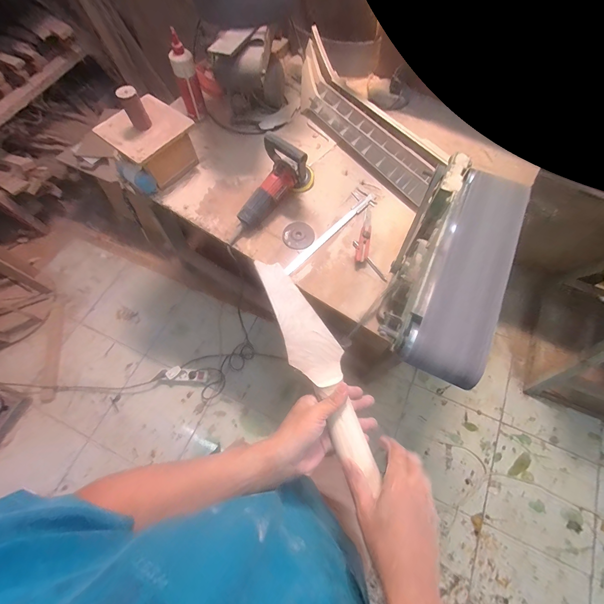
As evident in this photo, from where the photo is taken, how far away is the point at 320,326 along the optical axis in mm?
429

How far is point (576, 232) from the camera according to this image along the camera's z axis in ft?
4.212

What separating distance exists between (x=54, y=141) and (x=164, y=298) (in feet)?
3.357

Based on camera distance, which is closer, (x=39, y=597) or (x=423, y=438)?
(x=39, y=597)

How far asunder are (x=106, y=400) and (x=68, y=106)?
5.137ft

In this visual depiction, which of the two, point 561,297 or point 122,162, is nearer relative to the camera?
point 122,162

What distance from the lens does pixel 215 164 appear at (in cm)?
90.9

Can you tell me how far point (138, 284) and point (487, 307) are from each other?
1.559 meters

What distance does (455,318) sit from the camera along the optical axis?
1.429 ft

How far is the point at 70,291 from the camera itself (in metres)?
1.476

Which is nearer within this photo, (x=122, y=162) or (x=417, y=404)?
(x=122, y=162)

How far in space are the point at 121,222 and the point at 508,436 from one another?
2.394 meters

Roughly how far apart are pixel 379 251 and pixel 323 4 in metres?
0.875

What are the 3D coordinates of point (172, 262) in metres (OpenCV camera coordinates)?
(-0.684, -0.210, 1.542)

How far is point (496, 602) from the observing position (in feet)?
3.374

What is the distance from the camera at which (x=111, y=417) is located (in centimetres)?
127.9

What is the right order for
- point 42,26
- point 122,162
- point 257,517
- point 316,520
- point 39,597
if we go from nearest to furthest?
point 39,597 < point 257,517 < point 316,520 < point 122,162 < point 42,26

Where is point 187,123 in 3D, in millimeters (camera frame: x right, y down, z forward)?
(-310, -481, 790)

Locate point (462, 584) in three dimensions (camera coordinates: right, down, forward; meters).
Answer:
(0.575, 1.014, 1.049)

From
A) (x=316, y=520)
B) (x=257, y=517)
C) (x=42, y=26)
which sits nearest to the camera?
(x=257, y=517)

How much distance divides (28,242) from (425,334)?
2.065 m

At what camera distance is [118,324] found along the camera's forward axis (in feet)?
4.711

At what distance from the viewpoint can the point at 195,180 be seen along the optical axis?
2.922 ft
